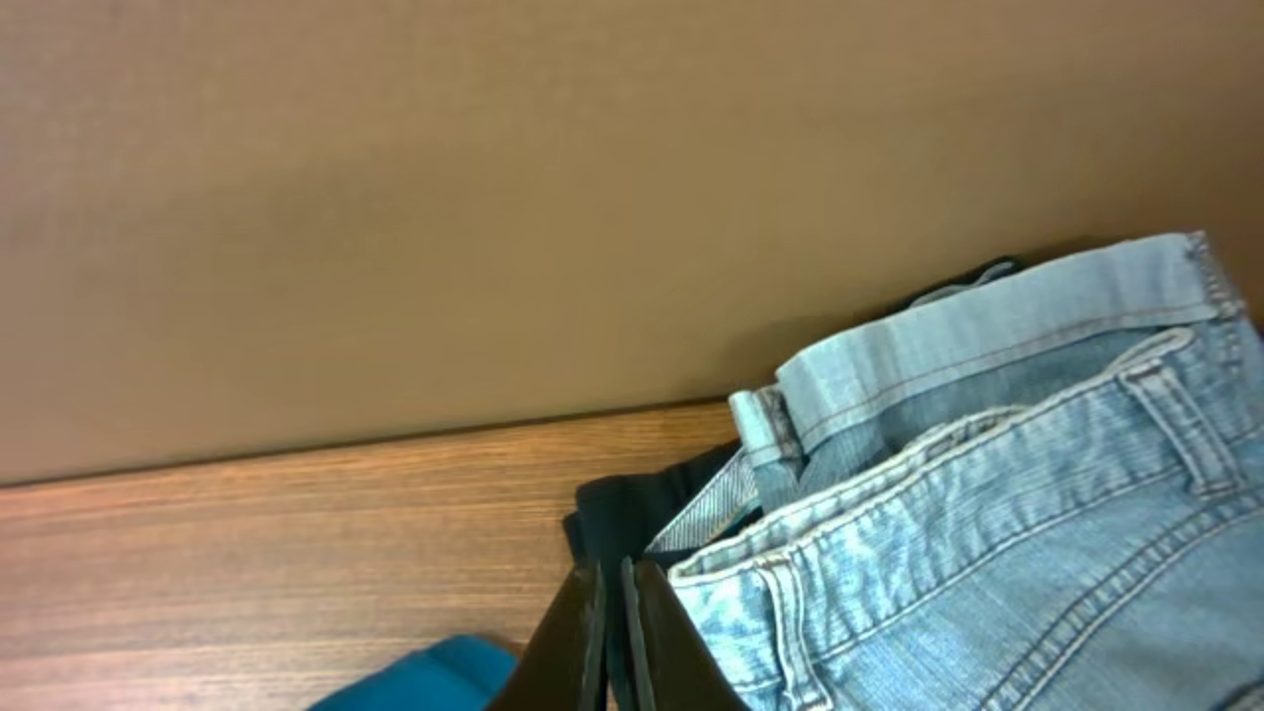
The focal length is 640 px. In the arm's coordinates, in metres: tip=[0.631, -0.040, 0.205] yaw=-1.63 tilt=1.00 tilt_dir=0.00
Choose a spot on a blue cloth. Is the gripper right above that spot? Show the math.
Blue cloth: pixel (449, 678)
Where the gripper would land: (675, 701)
Offset right in the picture ≈ -0.100 m
Offset up in the picture ≈ 0.009 m
Picture right, in the arm's axes = (cos(yaw), sin(yaw)) = (cos(-1.63), sin(-1.63)) = (-0.059, -0.998)
Picture up, in the arm's axes = (-sin(yaw), cos(yaw)) = (0.998, -0.059)
Move = offset right × picture right + offset up × picture up = -0.100 × (-0.059, -0.998) + 0.009 × (0.998, -0.059) = (0.015, 0.099) m
New position = tip + move = (0.631, -0.040) + (0.015, 0.099) = (0.646, 0.059) m
Length of the move = √(0.015² + 0.099²) = 0.100 m
Lined up (within 0.02 m)? 0.100 ≥ 0.02, so no
